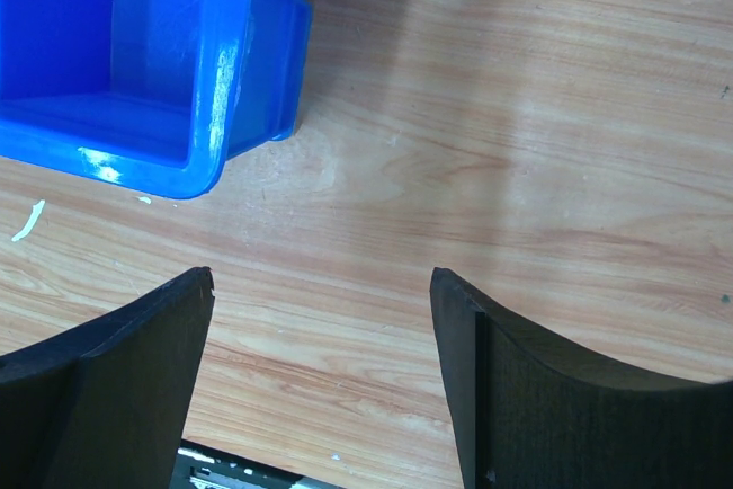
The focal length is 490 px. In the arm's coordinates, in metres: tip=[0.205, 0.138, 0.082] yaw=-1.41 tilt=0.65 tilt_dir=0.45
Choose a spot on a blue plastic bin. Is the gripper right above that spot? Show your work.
Blue plastic bin: pixel (99, 63)
Where the gripper would land: (357, 223)
Offset right in the picture: about -0.109 m
Offset up in the picture: about 0.068 m
Picture right, in the arm's axes = (cos(yaw), sin(yaw)) = (cos(-1.41), sin(-1.41)) = (0.160, -0.987)
Picture up, in the arm's axes = (-sin(yaw), cos(yaw)) = (0.987, 0.160)
Move = offset right * picture right + offset up * picture up = -0.109 * (0.160, -0.987) + 0.068 * (0.987, 0.160) = (0.050, 0.118) m
Target = tip + move = (0.205, 0.138) + (0.050, 0.118) = (0.255, 0.256) m
Length of the move = sqrt(0.050^2 + 0.118^2) = 0.128 m
Lined up (within 0.02 m)? 0.128 >= 0.02, so no
